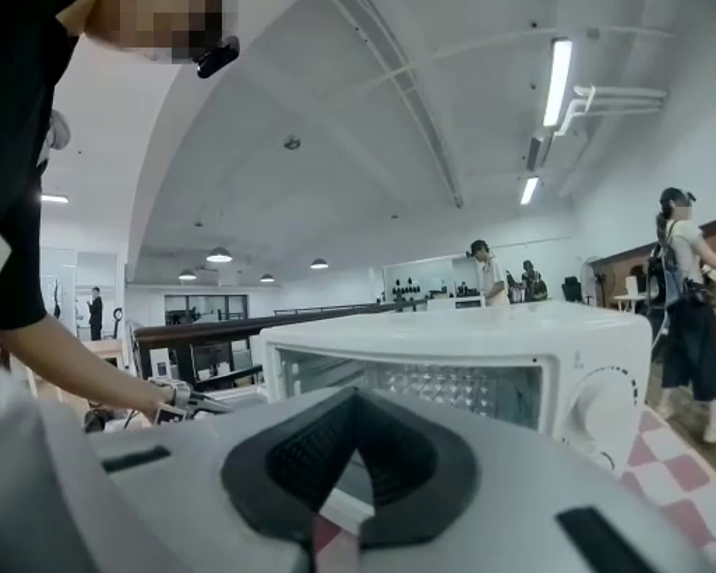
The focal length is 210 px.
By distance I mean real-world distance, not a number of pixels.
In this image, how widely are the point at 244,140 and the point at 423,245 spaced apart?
4750 mm

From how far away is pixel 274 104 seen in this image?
2.072 meters

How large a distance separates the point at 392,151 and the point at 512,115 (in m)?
1.974

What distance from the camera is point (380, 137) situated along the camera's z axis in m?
2.900

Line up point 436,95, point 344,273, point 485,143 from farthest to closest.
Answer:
point 344,273, point 485,143, point 436,95

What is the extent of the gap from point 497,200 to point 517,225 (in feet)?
2.748

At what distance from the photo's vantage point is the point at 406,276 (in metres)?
5.909

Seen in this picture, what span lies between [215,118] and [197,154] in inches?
34.92

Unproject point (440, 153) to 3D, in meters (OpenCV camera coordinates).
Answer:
(1.410, -2.302, 3.137)

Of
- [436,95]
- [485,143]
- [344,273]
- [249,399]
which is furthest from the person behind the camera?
[344,273]

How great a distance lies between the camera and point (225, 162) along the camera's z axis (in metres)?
2.971

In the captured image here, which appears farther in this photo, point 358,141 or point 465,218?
point 465,218

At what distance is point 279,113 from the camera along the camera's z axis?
224.5 cm

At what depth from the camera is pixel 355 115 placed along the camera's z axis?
7.954ft

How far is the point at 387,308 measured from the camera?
2.164m

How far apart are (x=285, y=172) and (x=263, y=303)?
428.3cm

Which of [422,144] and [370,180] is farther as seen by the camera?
[370,180]

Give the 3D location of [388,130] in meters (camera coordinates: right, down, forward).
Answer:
(0.455, -2.348, 2.738)

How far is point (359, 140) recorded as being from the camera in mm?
2947

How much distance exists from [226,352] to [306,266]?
5.277 metres

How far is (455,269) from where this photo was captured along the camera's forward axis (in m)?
5.416

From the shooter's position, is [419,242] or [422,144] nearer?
[422,144]

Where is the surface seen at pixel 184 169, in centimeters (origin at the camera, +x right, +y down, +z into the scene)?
(-307.8, -207.2, 284.7)
